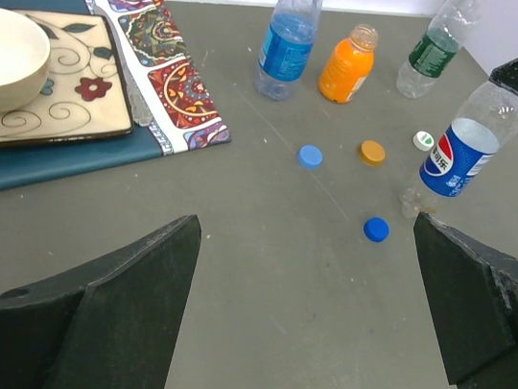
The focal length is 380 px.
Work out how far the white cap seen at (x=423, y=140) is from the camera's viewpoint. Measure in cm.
Estimated at 60.1 cm.

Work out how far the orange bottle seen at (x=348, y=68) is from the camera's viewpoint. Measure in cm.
Estimated at 54.2 cm.

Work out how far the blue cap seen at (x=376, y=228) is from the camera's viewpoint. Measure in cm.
Estimated at 47.1 cm.

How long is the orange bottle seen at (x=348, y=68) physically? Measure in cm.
I'd guess 11.9 cm.

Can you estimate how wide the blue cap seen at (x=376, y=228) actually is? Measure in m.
It's about 0.030 m across.

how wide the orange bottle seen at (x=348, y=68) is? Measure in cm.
Roughly 5.9 cm.

